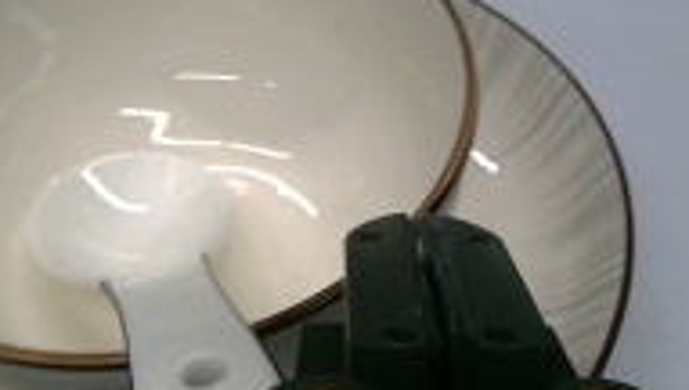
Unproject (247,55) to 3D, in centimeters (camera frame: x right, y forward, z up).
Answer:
(-2.6, 21.1, 3.6)

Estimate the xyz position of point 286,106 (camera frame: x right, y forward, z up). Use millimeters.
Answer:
(-15, 206, 23)

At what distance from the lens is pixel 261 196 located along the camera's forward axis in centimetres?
20.1

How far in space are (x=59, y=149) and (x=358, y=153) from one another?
3.06 inches

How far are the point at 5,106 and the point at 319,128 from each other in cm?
7.9

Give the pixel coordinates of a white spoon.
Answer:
(156,294)

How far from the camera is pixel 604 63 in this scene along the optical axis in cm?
26.6

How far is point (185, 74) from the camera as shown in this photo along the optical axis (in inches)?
8.34

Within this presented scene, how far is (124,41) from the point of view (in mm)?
211

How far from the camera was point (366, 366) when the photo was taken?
3.09 inches

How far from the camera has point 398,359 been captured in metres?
0.078

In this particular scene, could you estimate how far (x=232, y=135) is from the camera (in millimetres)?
208

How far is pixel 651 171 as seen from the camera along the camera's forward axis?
9.29 inches
